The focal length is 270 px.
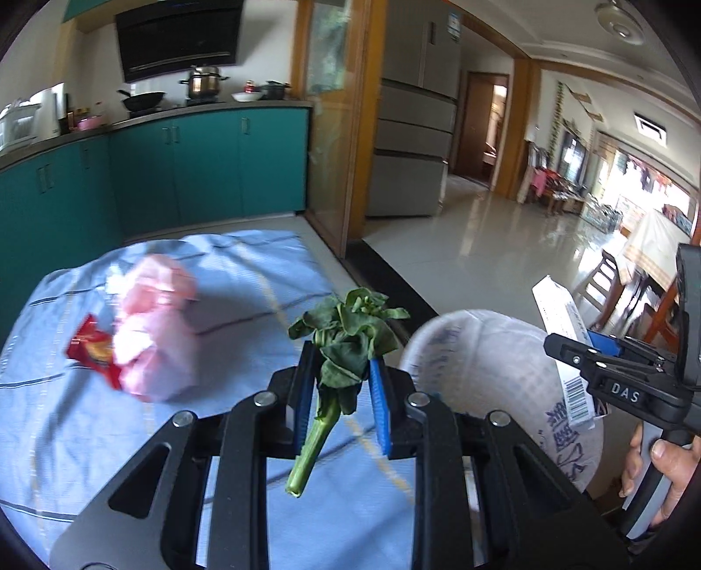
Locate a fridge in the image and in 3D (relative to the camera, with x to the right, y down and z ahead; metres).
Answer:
(412, 145), at (0.500, -0.942, 1.643)

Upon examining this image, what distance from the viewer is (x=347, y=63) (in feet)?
3.18

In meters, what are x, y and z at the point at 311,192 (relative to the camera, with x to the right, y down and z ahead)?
(-0.187, -0.583, 1.691)

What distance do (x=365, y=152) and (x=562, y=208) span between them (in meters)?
4.09

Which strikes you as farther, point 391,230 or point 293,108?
point 391,230

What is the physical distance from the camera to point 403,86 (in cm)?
137.0

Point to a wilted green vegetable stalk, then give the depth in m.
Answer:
[340, 355], 0.106 m

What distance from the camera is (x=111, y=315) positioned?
9.38 inches

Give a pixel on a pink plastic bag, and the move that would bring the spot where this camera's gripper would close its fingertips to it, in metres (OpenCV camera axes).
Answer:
(154, 333), offset (-0.138, 0.004, 0.032)

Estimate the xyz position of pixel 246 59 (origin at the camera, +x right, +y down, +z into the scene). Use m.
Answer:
(-0.707, -1.683, 1.423)

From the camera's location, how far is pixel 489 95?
3.42 metres

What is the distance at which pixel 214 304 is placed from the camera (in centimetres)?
28.8

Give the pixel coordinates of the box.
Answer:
(575,395)

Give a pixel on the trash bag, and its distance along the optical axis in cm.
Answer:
(482, 355), 35.3 cm

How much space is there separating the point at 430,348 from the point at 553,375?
215mm

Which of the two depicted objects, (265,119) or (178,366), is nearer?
(178,366)

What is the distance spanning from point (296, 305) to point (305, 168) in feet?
5.11

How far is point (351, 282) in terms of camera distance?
1234 millimetres

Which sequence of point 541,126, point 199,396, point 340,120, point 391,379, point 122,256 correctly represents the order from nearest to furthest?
1. point 391,379
2. point 199,396
3. point 122,256
4. point 340,120
5. point 541,126

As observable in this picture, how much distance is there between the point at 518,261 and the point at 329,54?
1.84m

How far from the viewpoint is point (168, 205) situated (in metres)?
1.39

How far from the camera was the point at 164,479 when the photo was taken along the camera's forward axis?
3.9 centimetres

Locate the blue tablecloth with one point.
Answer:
(246, 281)
